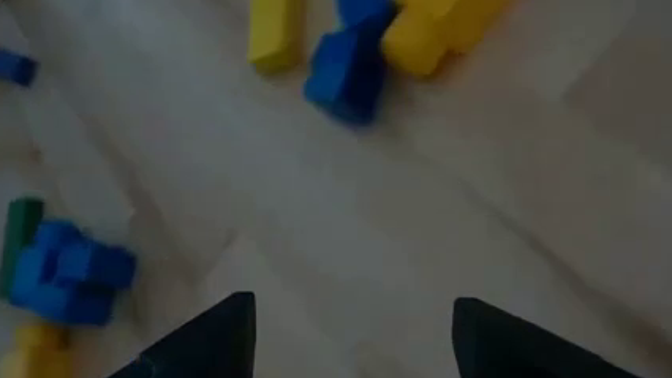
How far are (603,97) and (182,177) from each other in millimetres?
224

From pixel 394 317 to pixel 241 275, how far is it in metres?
0.09

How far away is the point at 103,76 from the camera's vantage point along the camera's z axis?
1.265 feet

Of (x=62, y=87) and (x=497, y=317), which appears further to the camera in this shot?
(x=62, y=87)

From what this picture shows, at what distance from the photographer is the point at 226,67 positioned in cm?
31.7

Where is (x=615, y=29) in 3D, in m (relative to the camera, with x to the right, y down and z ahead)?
(0.108, -0.062, 0.208)

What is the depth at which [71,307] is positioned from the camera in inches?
11.36

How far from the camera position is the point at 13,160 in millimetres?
424

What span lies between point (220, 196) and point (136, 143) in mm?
94

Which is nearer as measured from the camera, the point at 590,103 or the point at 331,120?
the point at 590,103

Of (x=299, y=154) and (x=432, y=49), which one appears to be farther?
(x=299, y=154)

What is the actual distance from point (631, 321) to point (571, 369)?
0.13 m

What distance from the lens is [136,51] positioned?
1.221 ft

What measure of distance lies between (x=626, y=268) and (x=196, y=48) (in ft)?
0.90

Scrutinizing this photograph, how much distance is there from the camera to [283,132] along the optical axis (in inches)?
11.00

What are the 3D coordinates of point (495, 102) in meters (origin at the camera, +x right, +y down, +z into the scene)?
(0.067, -0.037, 0.224)

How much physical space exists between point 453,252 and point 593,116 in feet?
0.24

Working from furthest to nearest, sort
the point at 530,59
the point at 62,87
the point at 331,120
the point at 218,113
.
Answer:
the point at 62,87, the point at 218,113, the point at 331,120, the point at 530,59

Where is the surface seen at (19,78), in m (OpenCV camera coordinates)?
(-0.273, -0.096, 0.436)

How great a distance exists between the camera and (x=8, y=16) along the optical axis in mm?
504

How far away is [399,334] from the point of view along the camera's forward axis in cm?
21.5

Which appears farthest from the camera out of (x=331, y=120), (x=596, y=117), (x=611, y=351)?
(x=331, y=120)

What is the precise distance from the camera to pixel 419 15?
0.726 ft
